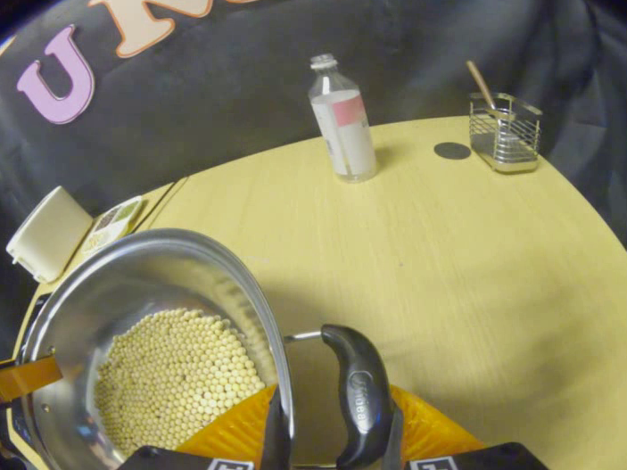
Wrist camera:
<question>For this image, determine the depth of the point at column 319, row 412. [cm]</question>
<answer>Approximately 18.1cm.</answer>
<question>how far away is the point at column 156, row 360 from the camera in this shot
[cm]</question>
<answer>Approximately 21.1cm.</answer>
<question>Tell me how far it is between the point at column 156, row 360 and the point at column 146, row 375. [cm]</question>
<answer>Approximately 2.1cm.</answer>
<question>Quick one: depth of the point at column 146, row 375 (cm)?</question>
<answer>Approximately 20.2cm.</answer>
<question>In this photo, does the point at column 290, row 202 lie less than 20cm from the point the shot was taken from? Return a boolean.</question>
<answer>False</answer>
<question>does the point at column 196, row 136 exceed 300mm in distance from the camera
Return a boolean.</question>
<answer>True</answer>
